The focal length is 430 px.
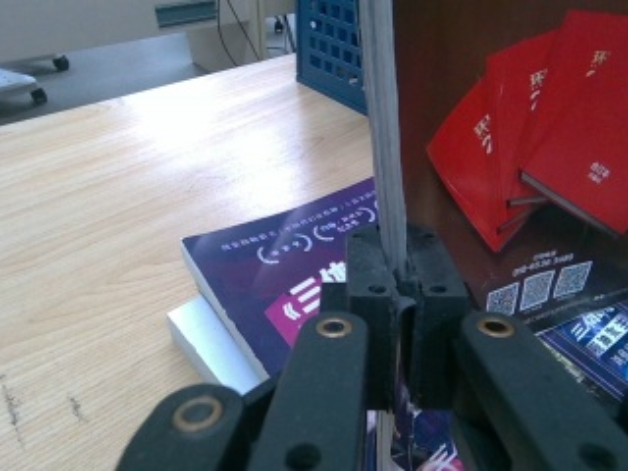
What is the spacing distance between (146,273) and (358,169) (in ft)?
0.583

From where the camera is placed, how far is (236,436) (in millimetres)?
55

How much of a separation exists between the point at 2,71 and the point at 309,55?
1682 millimetres

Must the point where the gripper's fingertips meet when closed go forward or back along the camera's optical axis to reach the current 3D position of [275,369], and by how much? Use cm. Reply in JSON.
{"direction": "forward", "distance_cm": 5.6}

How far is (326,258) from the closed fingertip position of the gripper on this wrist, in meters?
0.106

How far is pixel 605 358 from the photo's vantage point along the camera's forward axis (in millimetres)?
181

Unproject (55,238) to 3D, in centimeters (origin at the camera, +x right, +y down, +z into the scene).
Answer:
(-16.1, 0.2, 27.9)

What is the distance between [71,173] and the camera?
332mm

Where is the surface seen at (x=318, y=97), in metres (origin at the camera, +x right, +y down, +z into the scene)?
(0.006, -0.146, 0.450)

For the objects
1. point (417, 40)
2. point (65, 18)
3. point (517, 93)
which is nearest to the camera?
point (417, 40)

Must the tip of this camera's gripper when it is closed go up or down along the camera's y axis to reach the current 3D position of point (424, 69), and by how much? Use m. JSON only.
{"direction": "up", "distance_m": 0.044}

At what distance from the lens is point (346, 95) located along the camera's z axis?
0.434m

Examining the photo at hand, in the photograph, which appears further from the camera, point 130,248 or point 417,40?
point 130,248

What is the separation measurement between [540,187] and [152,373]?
0.188 meters

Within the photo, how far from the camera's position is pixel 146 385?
203 millimetres

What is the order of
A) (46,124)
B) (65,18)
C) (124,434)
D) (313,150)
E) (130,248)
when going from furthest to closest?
(65,18), (46,124), (313,150), (130,248), (124,434)

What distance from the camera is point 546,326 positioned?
185mm

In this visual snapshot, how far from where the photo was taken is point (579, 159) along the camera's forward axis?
0.472ft

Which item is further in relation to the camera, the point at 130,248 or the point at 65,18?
the point at 65,18

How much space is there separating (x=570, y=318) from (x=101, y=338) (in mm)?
229

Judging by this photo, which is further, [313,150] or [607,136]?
[313,150]

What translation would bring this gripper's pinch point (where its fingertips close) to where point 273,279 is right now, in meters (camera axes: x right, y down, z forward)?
(-0.037, 0.014, 0.094)

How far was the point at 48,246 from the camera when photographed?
27.2 cm

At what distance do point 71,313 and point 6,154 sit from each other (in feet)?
0.637

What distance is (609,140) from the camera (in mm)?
142

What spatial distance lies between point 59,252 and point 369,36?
257 mm

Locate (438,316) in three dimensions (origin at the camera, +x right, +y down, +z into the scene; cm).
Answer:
(2.3, 1.5, 7.7)
